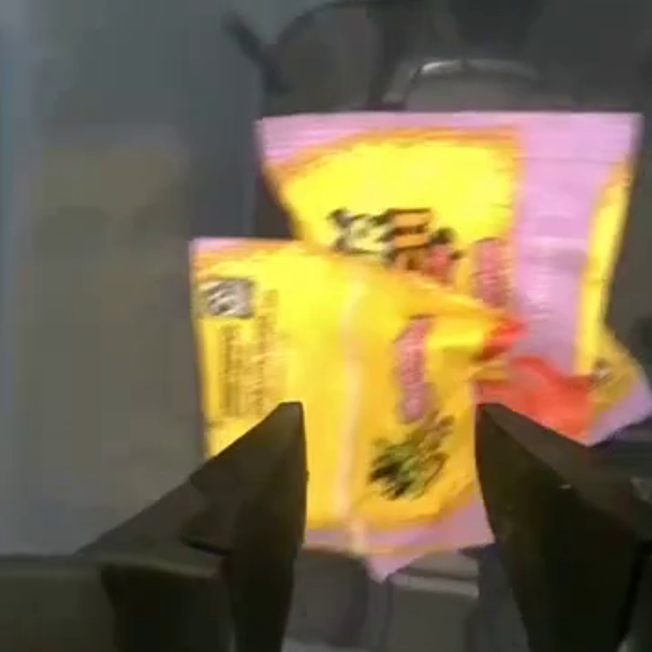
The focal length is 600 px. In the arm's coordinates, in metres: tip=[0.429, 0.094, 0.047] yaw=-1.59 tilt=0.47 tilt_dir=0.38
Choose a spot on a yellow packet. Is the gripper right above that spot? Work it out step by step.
Yellow packet: at (355, 414)
Spot straight below the gripper: (406, 432)
Error right in the picture ≈ -0.011 m
Error up in the picture ≈ 0.005 m
Picture right, in the arm's axes = (cos(yaw), sin(yaw)) = (cos(-1.59), sin(-1.59)) = (-0.019, -1.000)
Picture up, in the arm's axes = (-sin(yaw), cos(yaw)) = (1.000, -0.019)
Move = error right × picture right + error up × picture up = -0.011 × (-0.019, -1.000) + 0.005 × (1.000, -0.019) = (0.005, 0.011) m
Target = tip + move = (0.429, 0.094) + (0.005, 0.011) = (0.434, 0.105) m
Length of the move = √(0.005² + 0.011²) = 0.012 m
Lined up (within 0.02 m)? 0.012 < 0.02, so yes
